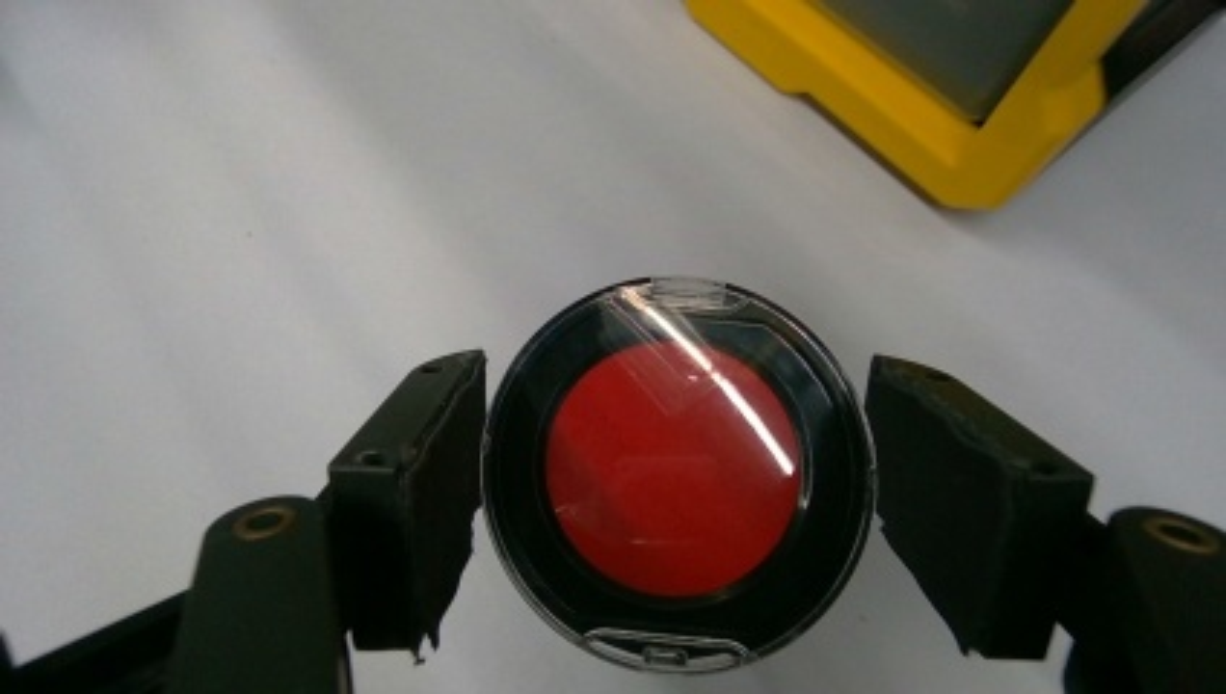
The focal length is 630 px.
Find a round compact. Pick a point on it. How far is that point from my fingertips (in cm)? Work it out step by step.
Where the fingertips would meet: pixel (661, 395), depth ≈ 11.2 cm
Round compact: pixel (678, 487), depth ≈ 8.1 cm
Ahead = object depth - fingertip depth = 8.1 - 11.2 = -3.1 cm
Right of the fingertips ≈ 0.0 cm
Down from the fingertips ≈ 1.0 cm
Total distance = √(ahead² + right² + down²) = √((-3.1)² + 0.0² + 1.0²) = 3.3 cm
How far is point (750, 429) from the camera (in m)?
0.083
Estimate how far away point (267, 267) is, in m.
0.197
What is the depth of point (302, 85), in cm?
22.4
